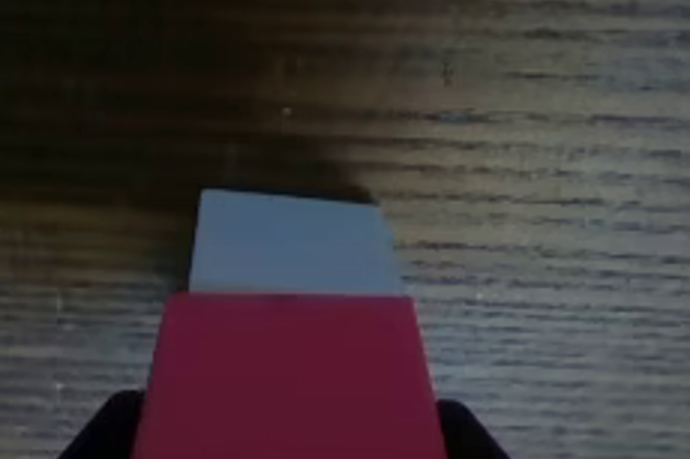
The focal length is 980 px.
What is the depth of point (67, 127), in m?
0.135
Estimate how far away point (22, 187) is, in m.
0.137
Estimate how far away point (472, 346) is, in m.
0.147
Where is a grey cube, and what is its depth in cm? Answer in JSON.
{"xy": [295, 247], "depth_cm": 12.3}
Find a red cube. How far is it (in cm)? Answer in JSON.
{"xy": [295, 415], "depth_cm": 8.4}
